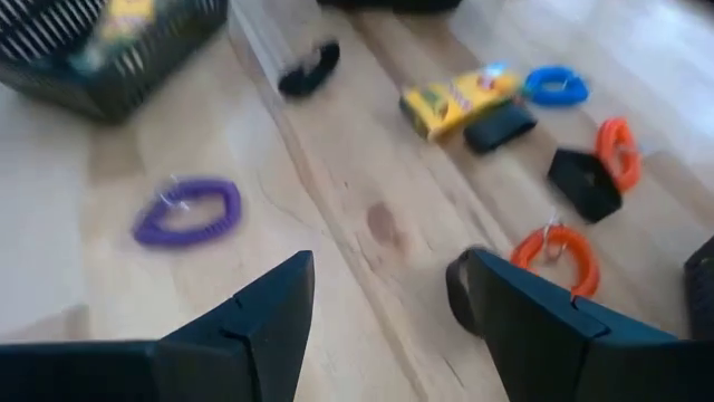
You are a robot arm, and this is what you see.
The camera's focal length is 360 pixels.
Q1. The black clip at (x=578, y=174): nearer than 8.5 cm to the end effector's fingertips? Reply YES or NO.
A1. NO

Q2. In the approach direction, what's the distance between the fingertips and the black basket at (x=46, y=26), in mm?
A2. 177 mm

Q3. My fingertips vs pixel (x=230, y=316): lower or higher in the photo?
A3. higher

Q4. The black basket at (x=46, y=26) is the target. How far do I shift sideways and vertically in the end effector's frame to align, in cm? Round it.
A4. 23 cm left and 8 cm up

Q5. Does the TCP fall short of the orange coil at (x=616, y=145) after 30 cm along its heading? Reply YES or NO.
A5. NO

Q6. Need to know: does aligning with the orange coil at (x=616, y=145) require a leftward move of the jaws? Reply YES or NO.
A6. NO

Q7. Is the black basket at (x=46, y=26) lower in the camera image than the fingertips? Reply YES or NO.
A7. NO

